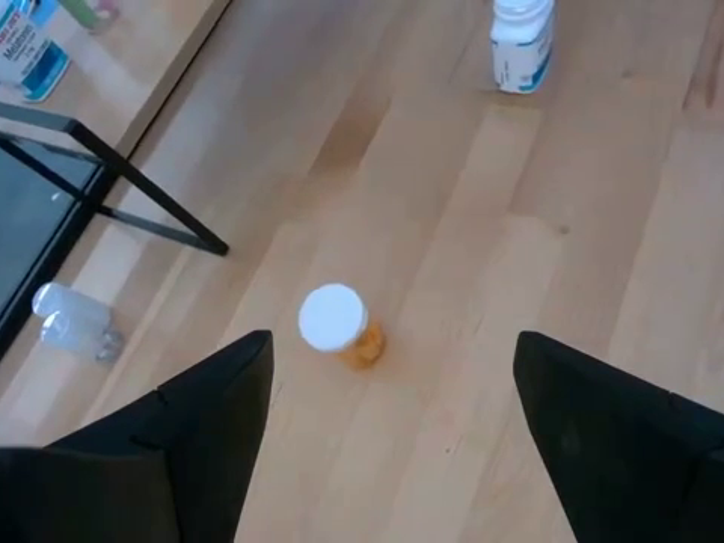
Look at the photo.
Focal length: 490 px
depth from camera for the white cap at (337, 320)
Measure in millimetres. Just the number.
315

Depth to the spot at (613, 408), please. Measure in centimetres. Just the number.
7.1

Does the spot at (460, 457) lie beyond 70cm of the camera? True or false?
false

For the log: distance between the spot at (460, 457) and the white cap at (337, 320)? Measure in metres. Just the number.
0.121

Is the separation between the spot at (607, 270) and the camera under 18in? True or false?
true

